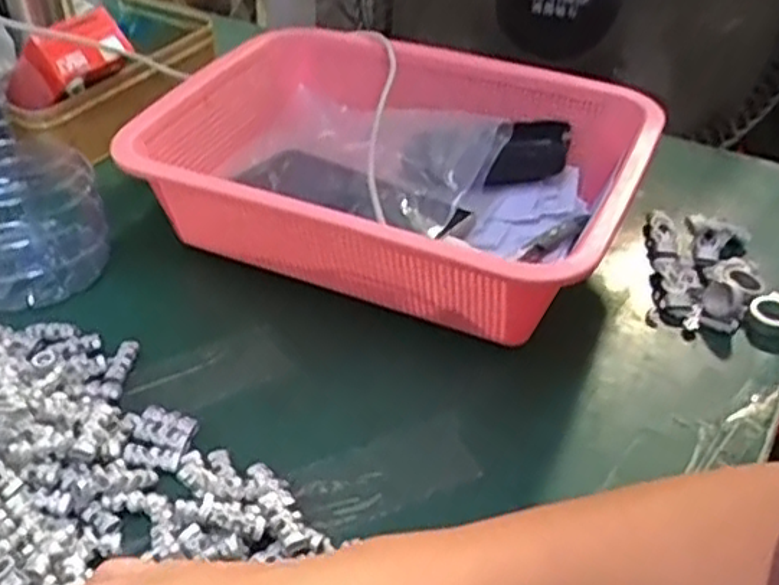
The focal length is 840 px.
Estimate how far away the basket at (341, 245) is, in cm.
54.7
